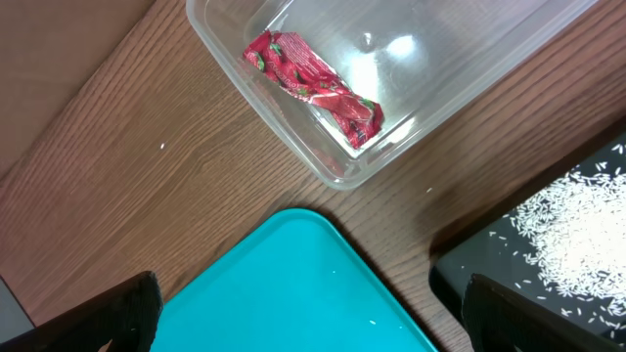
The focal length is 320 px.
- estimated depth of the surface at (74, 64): 0.346 m.
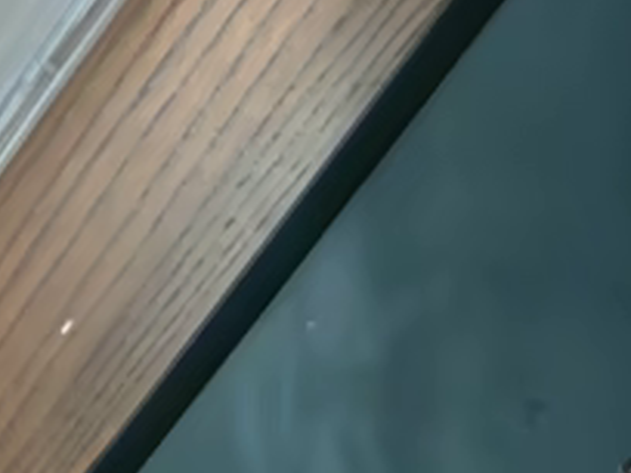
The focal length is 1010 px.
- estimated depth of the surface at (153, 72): 0.339 m.
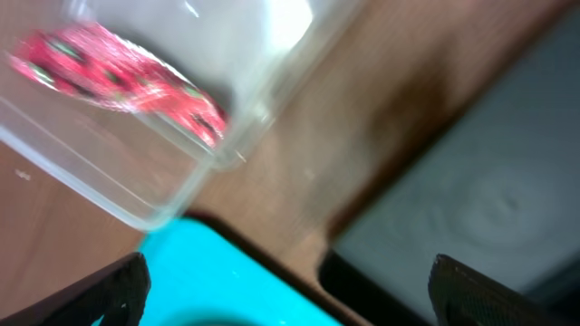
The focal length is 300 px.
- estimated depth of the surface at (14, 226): 0.331 m.
